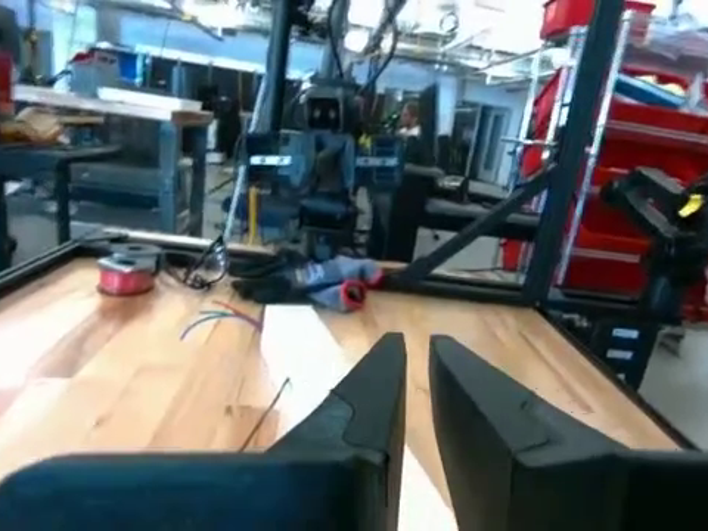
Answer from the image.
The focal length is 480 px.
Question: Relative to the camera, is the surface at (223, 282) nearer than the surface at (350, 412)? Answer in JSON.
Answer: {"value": false}

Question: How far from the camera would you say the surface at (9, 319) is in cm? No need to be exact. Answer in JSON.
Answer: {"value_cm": 53}

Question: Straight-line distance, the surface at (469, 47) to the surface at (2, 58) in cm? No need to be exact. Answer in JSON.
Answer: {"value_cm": 358}

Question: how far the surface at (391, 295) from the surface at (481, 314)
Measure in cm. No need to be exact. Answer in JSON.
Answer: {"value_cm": 14}

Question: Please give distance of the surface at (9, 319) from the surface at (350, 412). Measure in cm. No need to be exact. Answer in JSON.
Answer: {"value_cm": 60}

